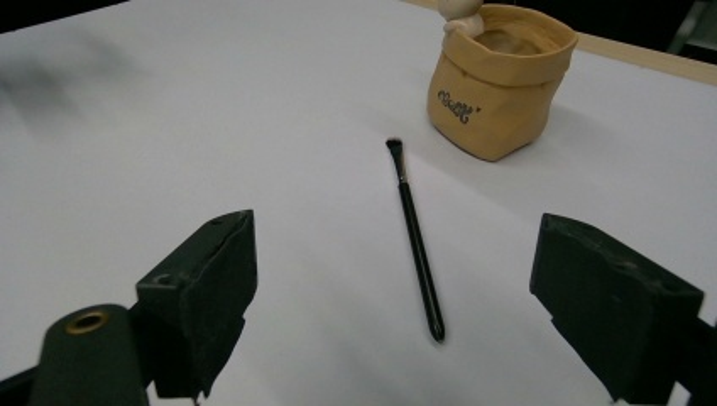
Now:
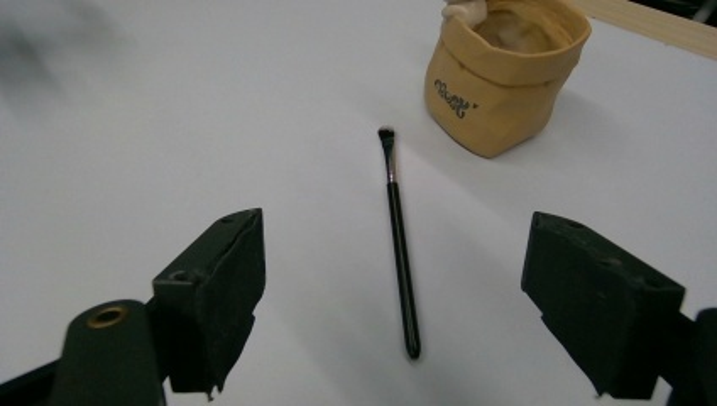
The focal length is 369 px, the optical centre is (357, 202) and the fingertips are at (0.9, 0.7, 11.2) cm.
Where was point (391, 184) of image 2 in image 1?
[402, 185]
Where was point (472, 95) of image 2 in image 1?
[475, 100]
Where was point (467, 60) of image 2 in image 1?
[469, 66]
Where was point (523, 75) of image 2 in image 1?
[522, 75]
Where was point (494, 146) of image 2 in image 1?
[497, 149]
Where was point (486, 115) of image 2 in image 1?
[488, 118]
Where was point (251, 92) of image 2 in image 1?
[262, 111]
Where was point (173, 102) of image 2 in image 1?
[186, 121]
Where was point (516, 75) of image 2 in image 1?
[516, 75]
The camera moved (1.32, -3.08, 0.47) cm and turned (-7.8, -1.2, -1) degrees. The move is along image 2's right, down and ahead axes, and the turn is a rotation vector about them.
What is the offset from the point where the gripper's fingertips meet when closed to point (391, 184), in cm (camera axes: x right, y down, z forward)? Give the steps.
In image 1: (402, 185)
Lens distortion: small
With the camera's turn undone = (402, 185) rotated by (7.8, 1.2, 1) degrees = (411, 135)
Shift in y = 135 − 184 = -49 px
Pixels from centre = 135 − 202 = -67 px
Depth = (focal length × move down − pixels from centre × move ahead) / shift = (369 × (-3.08) − (-67) × 0.47) / (-49) = (-1136.52 − (-31.49)) / (-49) = -1105.03 / (-49) = 22.6 cm
Right of the camera = (x − centre x) × depth / focal length = (391 − 357) × 22.6 / 369 = 2.1 cm
Down from the camera = (y − centre y) × depth / focal length = (184 − 202) × 22.6 / 369 = -1.1 cm
Offset = (right, down, depth) − fingertips = (2.1, -1.1, 22.6) − (0.9, 0.7, 11.2) = (1.2, -1.8, 11.4) cm
Between the fingers? no
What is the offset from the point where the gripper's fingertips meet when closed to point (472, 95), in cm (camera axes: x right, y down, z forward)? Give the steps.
In image 1: (475, 100)
Lens distortion: small
With the camera's turn undone = (475, 100) rotated by (7.8, 1.2, 1) degrees = (492, 45)
Shift in y = 45 − 95 = -50 px
Pixels from centre = 45 − 202 = -157 px
Depth = (focal length × move down − pixels from centre × move ahead) / shift = (369 × (-3.08) − (-157) × 0.47) / (-50) = (-1136.52 − (-73.79)) / (-50) = -1062.73 / (-50) = 21.3 cm
Right of the camera = (x − centre x) × depth / focal length = (472 − 357) × 21.3 / 369 = 6.6 cm
Down from the camera = (y − centre y) × depth / focal length = (95 − 202) × 21.3 / 369 = -6.2 cm
Offset = (right, down, depth) − fingertips = (6.6, -6.2, 21.3) − (0.9, 0.7, 11.2) = (5.7, -6.9, 10.1) cm
Between the fingers? no
